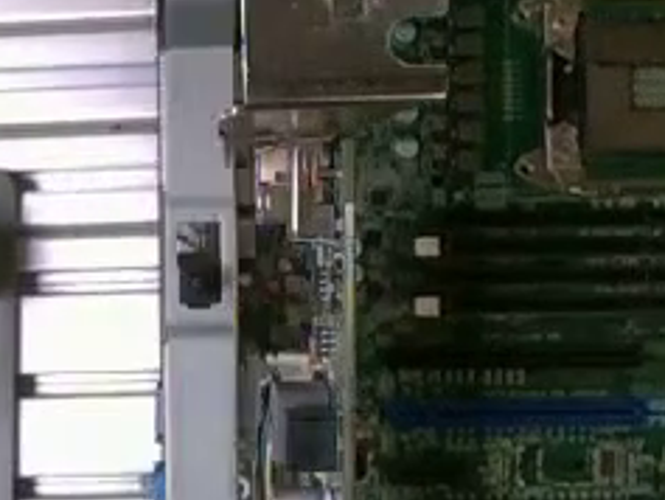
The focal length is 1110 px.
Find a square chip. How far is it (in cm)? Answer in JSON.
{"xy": [663, 77], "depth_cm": 39.5}
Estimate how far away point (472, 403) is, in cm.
39.6
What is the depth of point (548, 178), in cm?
39.7
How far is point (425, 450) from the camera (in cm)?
39.8
